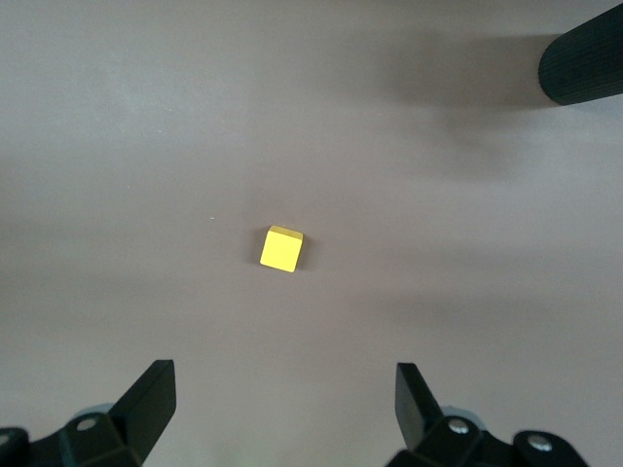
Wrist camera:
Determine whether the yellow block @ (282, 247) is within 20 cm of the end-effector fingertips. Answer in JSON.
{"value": false}
